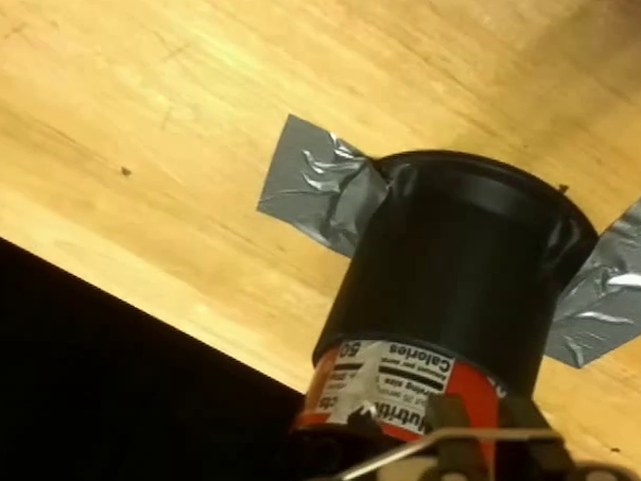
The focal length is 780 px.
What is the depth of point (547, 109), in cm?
23.5
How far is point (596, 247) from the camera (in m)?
0.287
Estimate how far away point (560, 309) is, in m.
0.327
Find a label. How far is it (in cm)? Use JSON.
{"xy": [378, 376], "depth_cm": 25.0}
